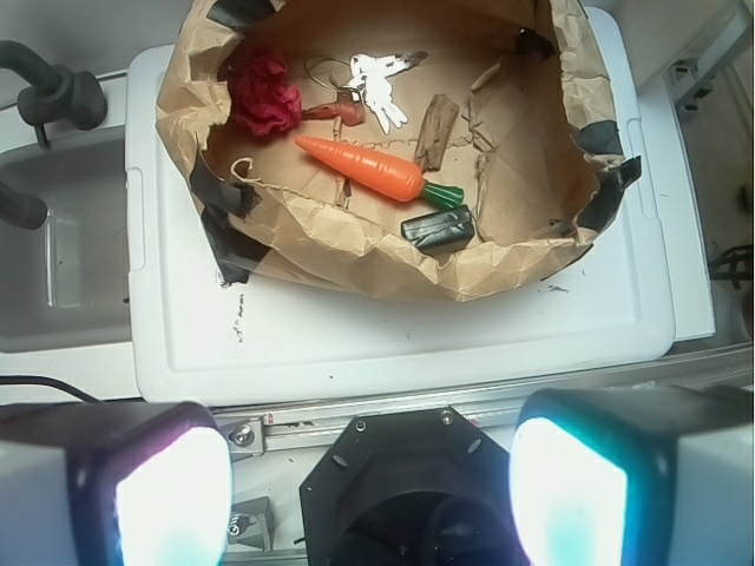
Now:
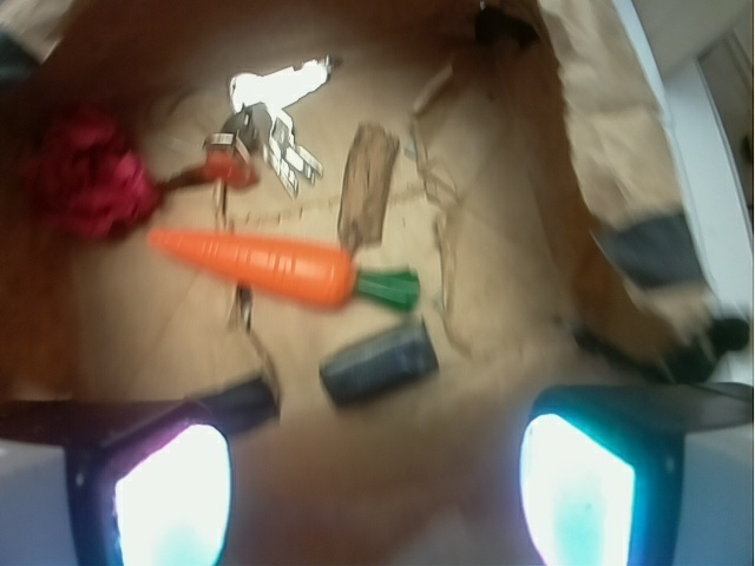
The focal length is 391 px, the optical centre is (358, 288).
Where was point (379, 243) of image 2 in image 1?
[438, 169]
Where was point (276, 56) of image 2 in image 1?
[386, 45]
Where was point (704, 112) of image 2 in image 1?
[663, 116]
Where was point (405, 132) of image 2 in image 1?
[463, 104]
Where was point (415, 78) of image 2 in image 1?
[474, 71]
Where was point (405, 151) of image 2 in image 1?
[461, 116]
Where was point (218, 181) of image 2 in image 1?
[338, 117]
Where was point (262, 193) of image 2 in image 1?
[365, 130]
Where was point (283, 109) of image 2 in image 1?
[386, 78]
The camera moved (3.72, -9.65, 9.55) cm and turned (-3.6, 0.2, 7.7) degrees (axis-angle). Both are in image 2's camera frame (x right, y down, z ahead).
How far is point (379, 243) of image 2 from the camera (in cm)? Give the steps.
Match in image 1: (438, 169)
Lens distortion: small
With the camera's turn undone = (438, 169) rotated by (3.6, -0.2, -7.7) degrees = (420, 132)
Shift in y = 132 - 243 = -111 px
Pixels from centre = 132 - 288 = -156 px
Depth = (focal length * move down - pixels from centre * move ahead) / shift = (391 * (-9.65) - (-156) * 9.55) / (-111) = (-3773.15 - (-1489.8)) / (-111) = -2283.35 / (-111) = 20.6 cm
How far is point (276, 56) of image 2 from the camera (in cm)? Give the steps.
Match in image 1: (386, 45)
Lens distortion: too large to triangulate
Depth ~ 20.0 cm
